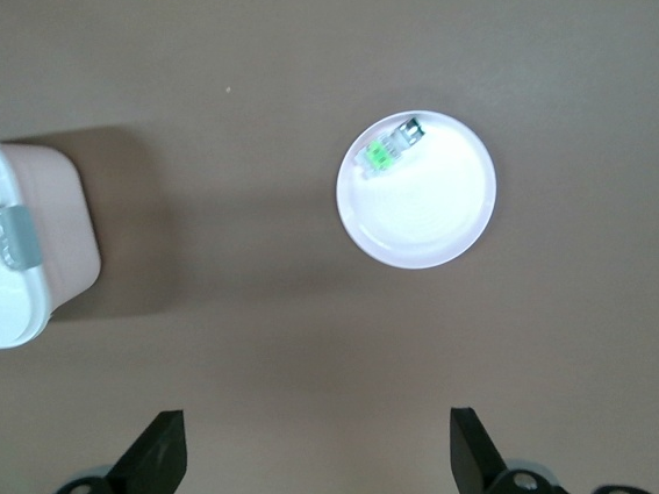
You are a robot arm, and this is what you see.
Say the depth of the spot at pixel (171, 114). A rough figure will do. Around 22 in.
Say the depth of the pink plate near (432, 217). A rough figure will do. Around 21 in.
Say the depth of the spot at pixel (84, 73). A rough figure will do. Around 23 in.
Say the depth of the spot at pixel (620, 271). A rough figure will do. Around 21 in.
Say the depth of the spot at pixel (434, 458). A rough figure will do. Around 25 in.
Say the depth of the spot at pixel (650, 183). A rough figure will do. Around 20 in.
